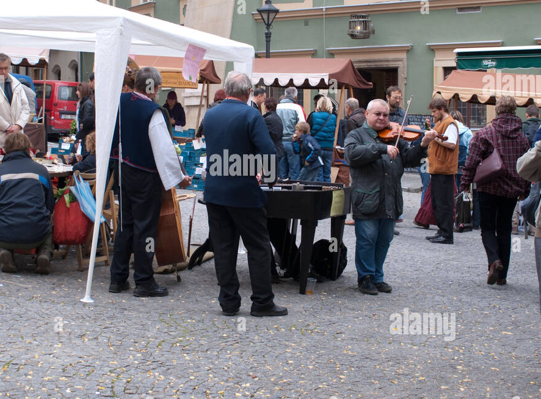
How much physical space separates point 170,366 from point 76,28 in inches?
127

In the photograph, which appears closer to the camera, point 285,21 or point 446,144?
point 446,144

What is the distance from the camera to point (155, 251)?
7.31 meters

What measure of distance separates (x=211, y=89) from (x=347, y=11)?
5154 millimetres

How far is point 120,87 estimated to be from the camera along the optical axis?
651 cm

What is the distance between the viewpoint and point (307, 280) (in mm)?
7623

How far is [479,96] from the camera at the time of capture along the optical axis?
1438 cm

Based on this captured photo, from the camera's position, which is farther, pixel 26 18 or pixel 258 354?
pixel 26 18

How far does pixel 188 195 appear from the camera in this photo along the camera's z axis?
8662 mm

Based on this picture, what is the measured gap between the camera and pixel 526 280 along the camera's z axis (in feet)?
27.2

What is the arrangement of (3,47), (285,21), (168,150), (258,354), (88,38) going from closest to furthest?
(258,354), (168,150), (88,38), (3,47), (285,21)

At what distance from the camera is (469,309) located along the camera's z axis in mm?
6960

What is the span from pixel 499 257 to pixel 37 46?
6.82 metres

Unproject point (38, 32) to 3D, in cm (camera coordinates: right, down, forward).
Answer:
(-289, -209, 999)

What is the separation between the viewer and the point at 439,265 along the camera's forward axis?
9.00m

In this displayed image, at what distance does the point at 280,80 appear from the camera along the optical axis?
1576 centimetres

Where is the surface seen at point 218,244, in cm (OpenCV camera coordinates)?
(-41, 36, 639)

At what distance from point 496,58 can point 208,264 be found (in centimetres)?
905

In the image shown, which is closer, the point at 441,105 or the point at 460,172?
the point at 441,105

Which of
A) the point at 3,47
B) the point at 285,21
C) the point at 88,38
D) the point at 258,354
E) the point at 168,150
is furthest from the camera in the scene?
the point at 285,21

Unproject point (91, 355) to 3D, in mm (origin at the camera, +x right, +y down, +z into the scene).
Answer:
(-1140, 996, 5110)

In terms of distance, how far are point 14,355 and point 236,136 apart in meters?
2.36

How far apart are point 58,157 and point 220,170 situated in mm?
4403
